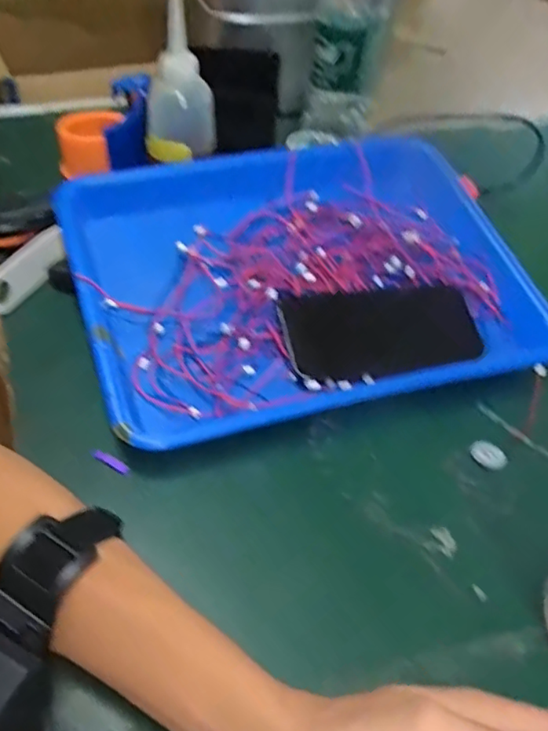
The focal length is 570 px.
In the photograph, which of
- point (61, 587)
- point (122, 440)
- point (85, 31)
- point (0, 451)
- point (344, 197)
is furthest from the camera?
point (85, 31)

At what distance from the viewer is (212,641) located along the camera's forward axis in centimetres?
22.6

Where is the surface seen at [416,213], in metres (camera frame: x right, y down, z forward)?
(0.116, -0.123, 0.528)

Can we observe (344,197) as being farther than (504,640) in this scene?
Yes

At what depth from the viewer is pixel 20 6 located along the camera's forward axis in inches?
40.73

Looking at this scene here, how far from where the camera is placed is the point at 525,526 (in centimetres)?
35.9

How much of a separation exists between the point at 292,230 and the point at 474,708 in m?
0.377

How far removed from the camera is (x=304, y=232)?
1.630ft

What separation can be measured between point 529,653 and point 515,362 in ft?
0.675

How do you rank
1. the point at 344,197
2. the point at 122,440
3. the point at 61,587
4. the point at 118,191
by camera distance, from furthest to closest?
1. the point at 344,197
2. the point at 118,191
3. the point at 122,440
4. the point at 61,587

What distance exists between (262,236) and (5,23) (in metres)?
0.857

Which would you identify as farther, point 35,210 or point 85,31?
point 85,31

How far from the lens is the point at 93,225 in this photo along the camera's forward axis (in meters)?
0.462

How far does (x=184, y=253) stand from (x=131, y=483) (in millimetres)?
195

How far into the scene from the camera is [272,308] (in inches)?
17.25

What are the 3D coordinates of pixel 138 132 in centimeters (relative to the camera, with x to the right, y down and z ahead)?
(-12.8, -21.0, 55.6)

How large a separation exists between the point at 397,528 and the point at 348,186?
0.309 metres

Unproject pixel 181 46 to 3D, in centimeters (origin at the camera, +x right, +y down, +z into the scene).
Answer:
(-7.7, -25.0, 49.9)

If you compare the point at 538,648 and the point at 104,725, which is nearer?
the point at 104,725

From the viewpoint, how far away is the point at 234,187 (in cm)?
50.4

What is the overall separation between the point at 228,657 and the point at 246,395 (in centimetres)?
20.2

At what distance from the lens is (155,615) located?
0.748 ft

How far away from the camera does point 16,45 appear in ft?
3.623
